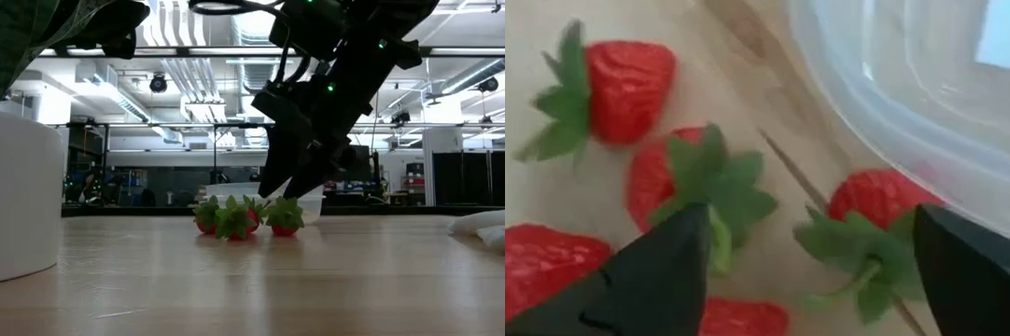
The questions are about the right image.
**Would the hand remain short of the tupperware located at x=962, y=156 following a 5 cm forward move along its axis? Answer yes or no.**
No

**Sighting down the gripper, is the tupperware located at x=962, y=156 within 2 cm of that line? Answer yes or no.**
No

